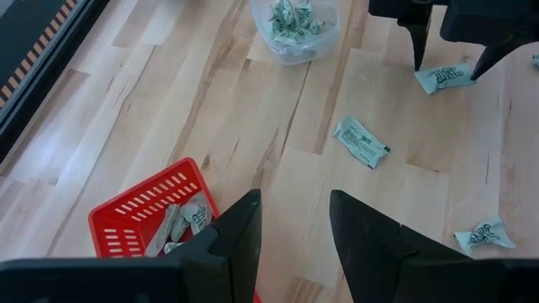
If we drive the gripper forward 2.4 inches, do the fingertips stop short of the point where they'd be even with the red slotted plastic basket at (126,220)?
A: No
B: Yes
B: Yes
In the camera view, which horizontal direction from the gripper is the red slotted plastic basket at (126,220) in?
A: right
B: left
B: left
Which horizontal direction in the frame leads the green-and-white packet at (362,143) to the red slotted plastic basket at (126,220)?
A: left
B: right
A: left
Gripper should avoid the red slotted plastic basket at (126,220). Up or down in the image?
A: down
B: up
B: up
